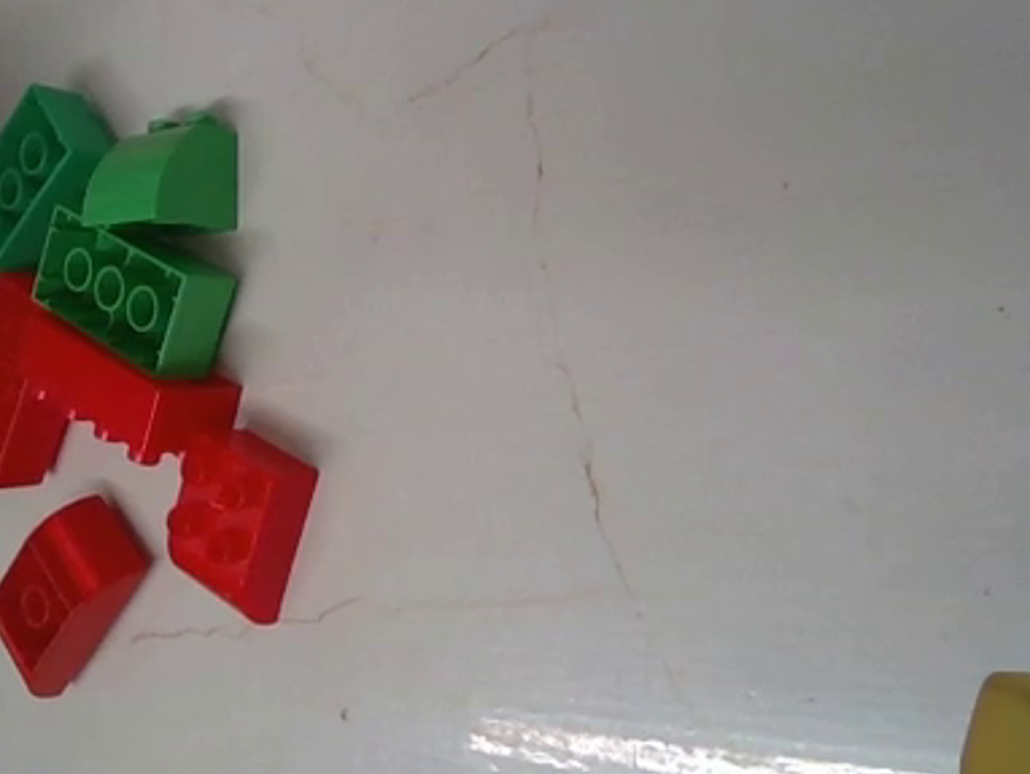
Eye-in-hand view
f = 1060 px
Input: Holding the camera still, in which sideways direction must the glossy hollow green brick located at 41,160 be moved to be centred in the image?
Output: right
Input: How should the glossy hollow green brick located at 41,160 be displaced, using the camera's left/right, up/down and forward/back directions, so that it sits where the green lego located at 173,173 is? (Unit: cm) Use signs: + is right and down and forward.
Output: [5.3, 1.1, -4.2]
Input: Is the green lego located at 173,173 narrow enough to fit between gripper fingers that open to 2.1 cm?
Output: no
